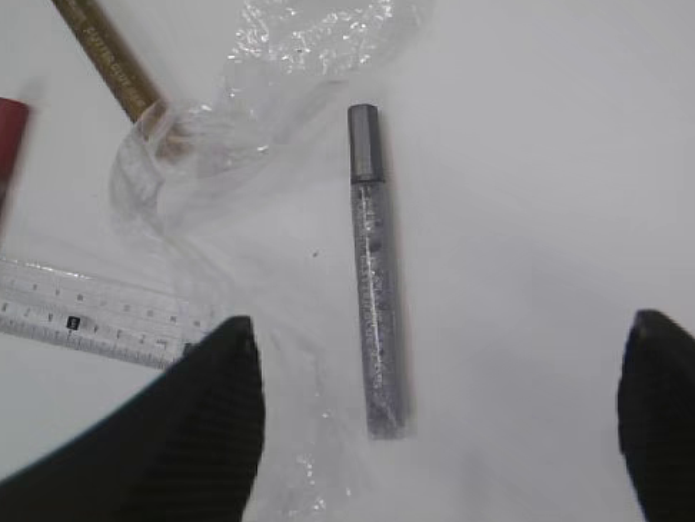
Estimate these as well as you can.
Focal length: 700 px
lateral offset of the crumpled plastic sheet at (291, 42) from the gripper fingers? I'd say 5.9 centimetres left.
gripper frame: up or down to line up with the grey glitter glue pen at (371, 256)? You'd move down.
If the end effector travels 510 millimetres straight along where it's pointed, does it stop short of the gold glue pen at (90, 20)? no
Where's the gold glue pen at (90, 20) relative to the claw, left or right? Looks like left.
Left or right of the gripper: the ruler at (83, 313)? The ruler at (83, 313)? left.
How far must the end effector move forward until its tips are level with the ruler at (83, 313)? Around 14.7 centimetres to go.
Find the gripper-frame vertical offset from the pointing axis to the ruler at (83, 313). Move 9.5 centimetres down.
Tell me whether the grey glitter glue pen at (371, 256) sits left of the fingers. yes
